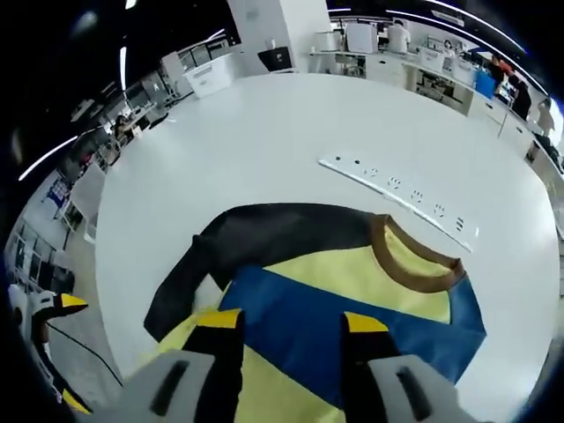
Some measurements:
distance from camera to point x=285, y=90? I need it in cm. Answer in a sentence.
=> Seen from the camera, point x=285, y=90 lies at a depth of 57.0 cm.
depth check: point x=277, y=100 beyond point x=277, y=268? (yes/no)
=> Yes
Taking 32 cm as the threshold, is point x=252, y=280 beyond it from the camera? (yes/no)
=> No
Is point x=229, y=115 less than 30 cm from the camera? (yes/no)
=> No
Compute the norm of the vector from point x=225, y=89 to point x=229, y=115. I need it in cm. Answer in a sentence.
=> Point x=229, y=115 lies at a distance from point x=225, y=89 of about 57.7 cm.
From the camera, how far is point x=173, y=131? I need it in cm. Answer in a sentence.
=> The depth at point x=173, y=131 is 61.9 cm.
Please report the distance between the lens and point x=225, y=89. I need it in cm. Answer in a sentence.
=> From where the picture was taken, point x=225, y=89 is about 84.4 cm away.
